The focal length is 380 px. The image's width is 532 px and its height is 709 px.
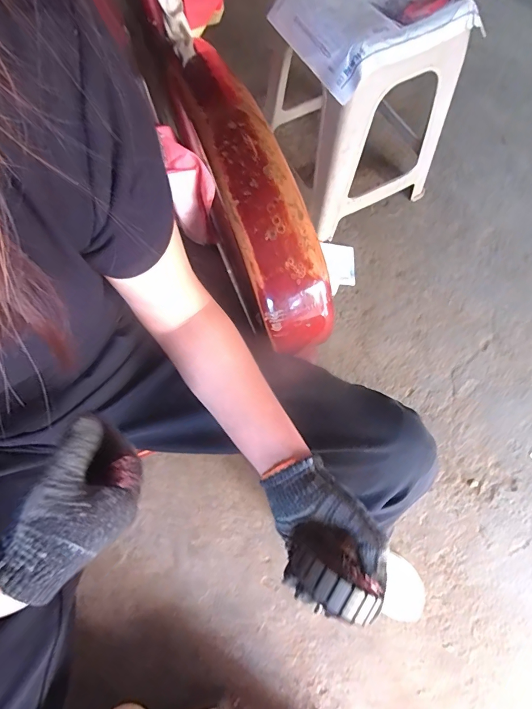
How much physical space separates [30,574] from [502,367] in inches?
39.98

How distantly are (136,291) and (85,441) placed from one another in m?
0.132

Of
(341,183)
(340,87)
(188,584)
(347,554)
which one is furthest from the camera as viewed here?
(341,183)

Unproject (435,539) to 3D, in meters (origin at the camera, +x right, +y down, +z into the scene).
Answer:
(0.363, 0.397, 0.820)

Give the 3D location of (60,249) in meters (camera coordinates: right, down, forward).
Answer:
(-0.122, -0.062, 0.227)

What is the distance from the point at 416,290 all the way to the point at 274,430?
2.583 ft

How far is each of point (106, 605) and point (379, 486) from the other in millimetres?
702

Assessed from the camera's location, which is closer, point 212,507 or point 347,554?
point 347,554

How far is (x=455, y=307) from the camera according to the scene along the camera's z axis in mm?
1010

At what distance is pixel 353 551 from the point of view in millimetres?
331

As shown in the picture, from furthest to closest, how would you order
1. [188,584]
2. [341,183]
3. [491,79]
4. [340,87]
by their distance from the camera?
[491,79] → [341,183] → [188,584] → [340,87]

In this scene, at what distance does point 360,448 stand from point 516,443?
2.198ft

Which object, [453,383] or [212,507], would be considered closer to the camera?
[212,507]

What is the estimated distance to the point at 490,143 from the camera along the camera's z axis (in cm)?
115.8

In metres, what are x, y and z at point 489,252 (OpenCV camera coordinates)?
(0.611, -0.279, 1.049)

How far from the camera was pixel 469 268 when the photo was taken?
1041 mm

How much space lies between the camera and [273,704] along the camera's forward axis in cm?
73.5

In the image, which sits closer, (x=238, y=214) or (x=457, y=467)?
(x=238, y=214)

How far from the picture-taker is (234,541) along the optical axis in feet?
2.743

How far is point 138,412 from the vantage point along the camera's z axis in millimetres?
506

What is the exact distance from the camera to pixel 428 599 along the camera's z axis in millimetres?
776

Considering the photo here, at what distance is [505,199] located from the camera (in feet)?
3.606

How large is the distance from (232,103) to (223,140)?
0.193ft
